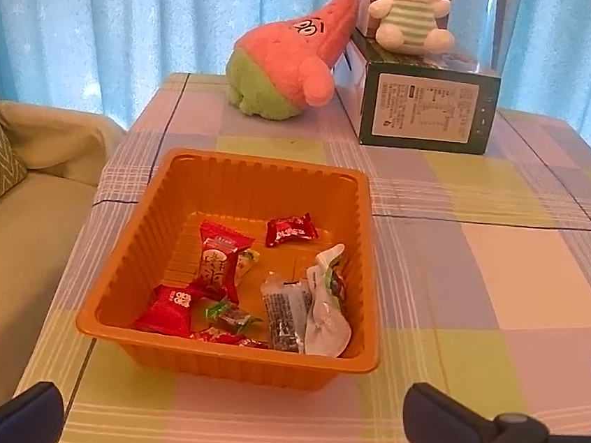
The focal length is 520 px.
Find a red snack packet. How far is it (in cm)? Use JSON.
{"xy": [284, 227], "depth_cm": 54.0}
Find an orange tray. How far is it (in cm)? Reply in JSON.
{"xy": [242, 192], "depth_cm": 55.9}
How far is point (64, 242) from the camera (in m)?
1.07
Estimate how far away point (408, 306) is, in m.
0.48
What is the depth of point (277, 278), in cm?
48.6
